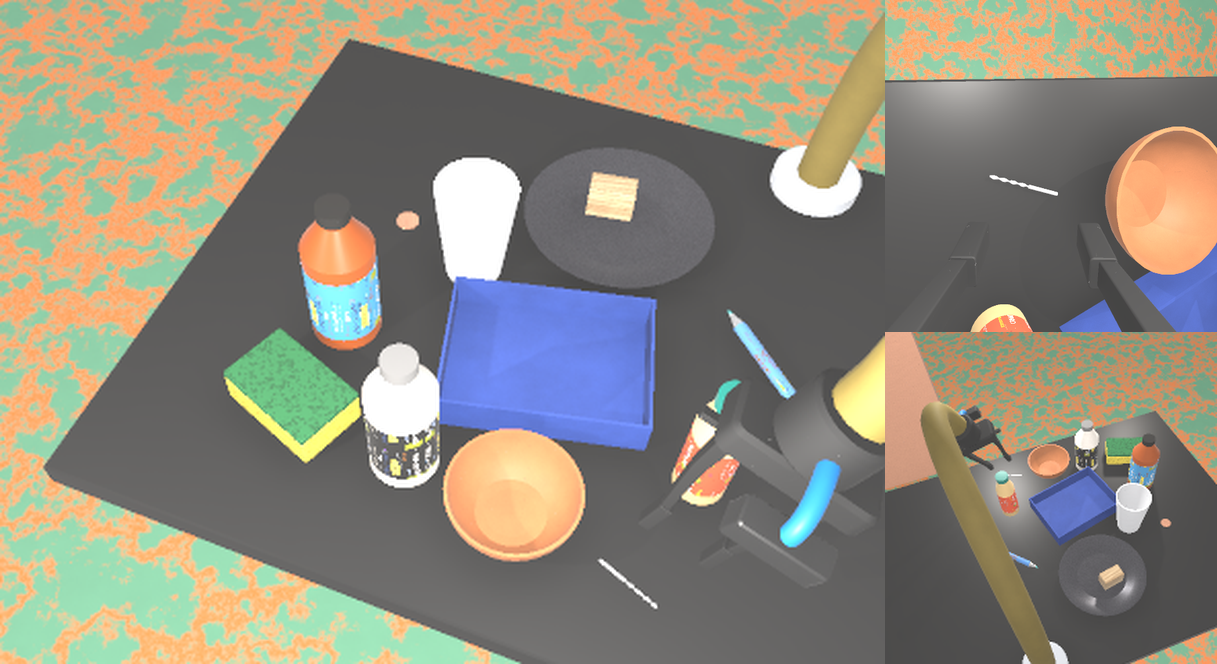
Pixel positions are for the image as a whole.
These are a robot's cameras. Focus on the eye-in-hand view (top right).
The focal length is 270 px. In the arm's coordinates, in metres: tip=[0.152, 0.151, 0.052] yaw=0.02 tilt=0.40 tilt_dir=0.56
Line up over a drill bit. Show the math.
Drill bit: pixel (1025, 185)
Going straight down, the gripper lands at: (1000, 206)
Gap right in the picture ≈ 0.019 m
Gap up in the picture ≈ 0.016 m
Picture right, in the arm's axes = (cos(yaw), sin(yaw)) = (cos(0.02), sin(0.02)) = (1.000, 0.020)
Picture up, in the arm's axes = (-sin(yaw), cos(yaw)) = (-0.020, 1.000)
Move = gap right * picture right + gap up * picture up = 0.019 * (1.000, 0.020) + 0.016 * (-0.020, 1.000) = (0.019, 0.016) m
Goal = tip + move = (0.152, 0.151) + (0.019, 0.016) = (0.171, 0.167) m
Length of the move = sqrt(0.019^2 + 0.016^2) = 0.025 m
Already lined up (within 0.02 m)? 0.025 >= 0.02, so no
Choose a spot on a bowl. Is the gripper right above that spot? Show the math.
Bowl: pixel (1168, 199)
Going straight down, the gripper lands at: (1000, 206)
Gap right in the picture ≈ 0.161 m
Gap up in the picture ≈ -0.001 m
Picture right, in the arm's axes = (cos(yaw), sin(yaw)) = (cos(0.02), sin(0.02)) = (1.000, 0.020)
Picture up, in the arm's axes = (-sin(yaw), cos(yaw)) = (-0.020, 1.000)
Move = gap right * picture right + gap up * picture up = 0.161 * (1.000, 0.020) + (-0.001) * (-0.020, 1.000) = (0.161, 0.002) m
Goal = tip + move = (0.152, 0.151) + (0.161, 0.002) = (0.313, 0.153) m
Length of the move = sqrt(0.161^2 + 0.002^2) = 0.161 m
Lined up (within 0.02 m)? 0.161 >= 0.02, so no
